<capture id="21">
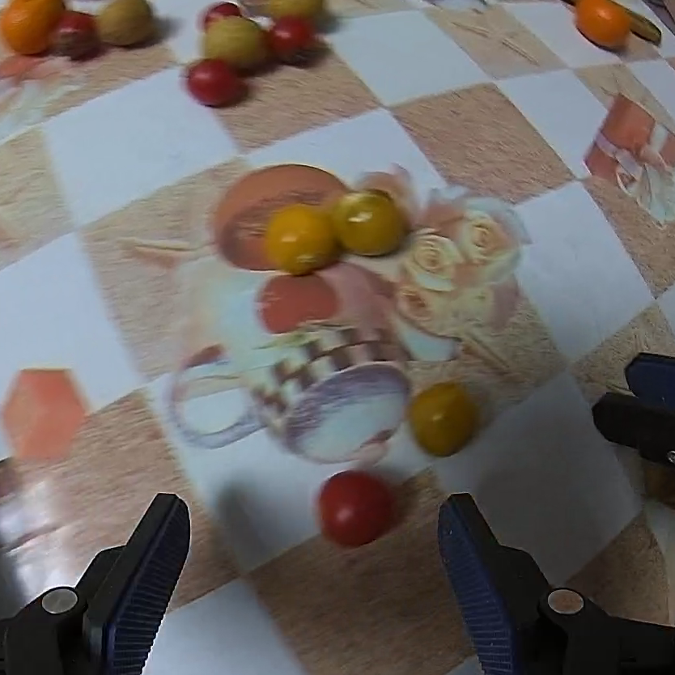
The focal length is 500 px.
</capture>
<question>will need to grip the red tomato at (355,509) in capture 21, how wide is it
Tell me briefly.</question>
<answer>Approximately 1 inch.</answer>
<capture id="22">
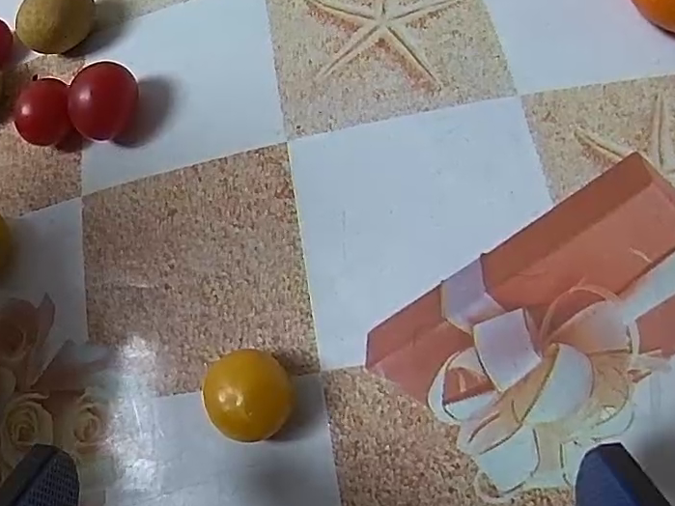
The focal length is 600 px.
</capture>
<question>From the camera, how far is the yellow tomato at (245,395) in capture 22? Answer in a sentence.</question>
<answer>It's 5 inches away.</answer>
